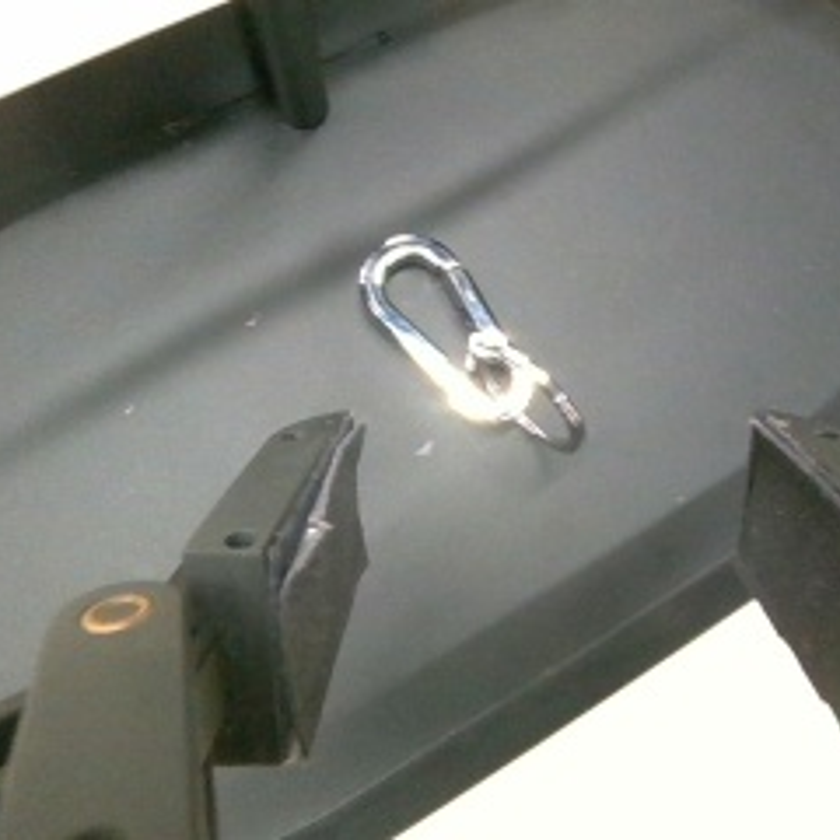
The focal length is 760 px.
The silver carabiner clip at pixel (x=491, y=386) is approximately 20 mm in width.
Physically, the silver carabiner clip at pixel (x=491, y=386) is about 61 mm in length.
